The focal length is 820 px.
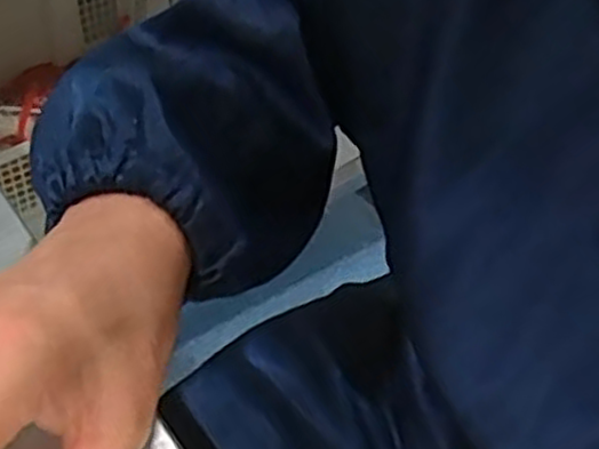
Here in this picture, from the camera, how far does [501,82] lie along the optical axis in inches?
8.63

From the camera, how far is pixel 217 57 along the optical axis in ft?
1.131

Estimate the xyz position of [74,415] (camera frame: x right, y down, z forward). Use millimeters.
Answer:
(-63, 54, 224)

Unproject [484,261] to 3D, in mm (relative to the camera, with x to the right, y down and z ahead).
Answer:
(51, 10, 256)

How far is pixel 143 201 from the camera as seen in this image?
0.887 ft

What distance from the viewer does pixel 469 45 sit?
22.0 centimetres

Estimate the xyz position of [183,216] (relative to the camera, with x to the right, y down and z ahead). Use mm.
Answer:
(-39, -3, 268)

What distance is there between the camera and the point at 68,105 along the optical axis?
0.288m

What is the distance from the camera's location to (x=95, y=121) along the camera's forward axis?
276 millimetres

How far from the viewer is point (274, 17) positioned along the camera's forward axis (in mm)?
334

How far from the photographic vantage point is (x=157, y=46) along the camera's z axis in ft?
1.124

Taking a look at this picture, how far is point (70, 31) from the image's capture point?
133.7 cm
